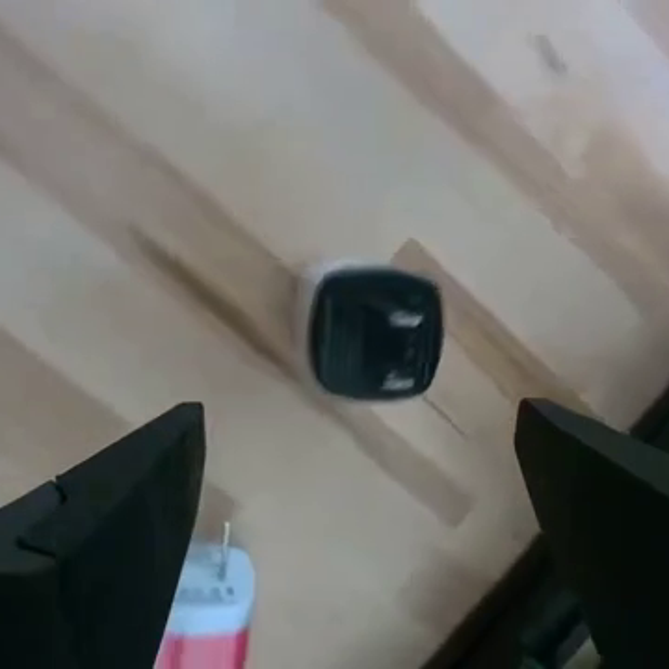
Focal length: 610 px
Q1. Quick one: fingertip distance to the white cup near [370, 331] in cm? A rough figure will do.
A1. 3

